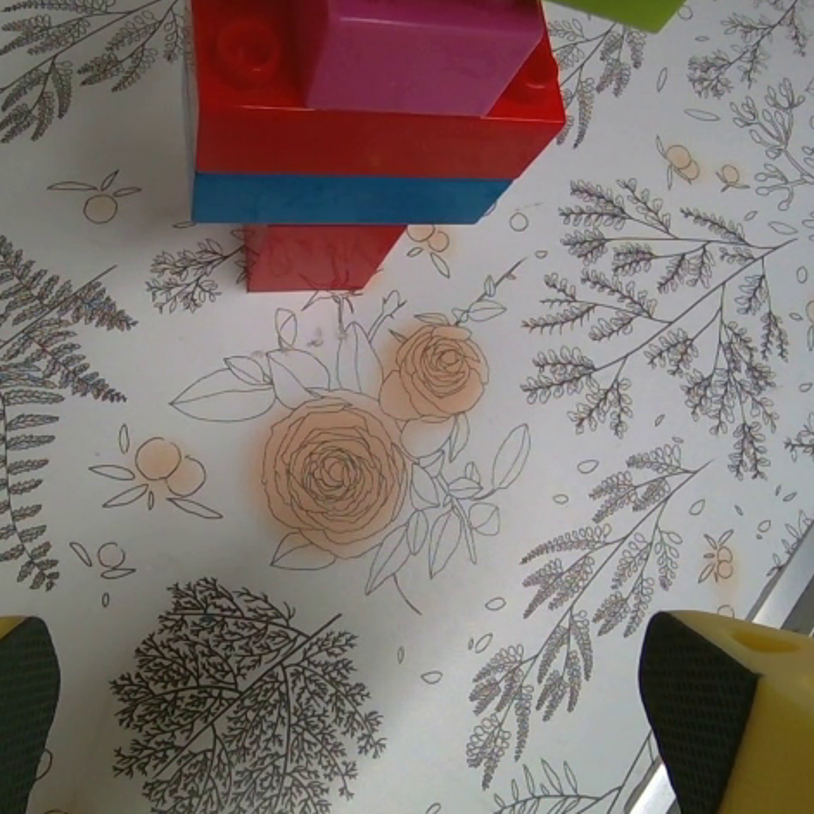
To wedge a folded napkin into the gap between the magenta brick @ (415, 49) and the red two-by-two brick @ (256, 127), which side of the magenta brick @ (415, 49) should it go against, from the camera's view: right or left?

left

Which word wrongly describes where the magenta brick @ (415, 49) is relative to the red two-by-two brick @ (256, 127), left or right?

left

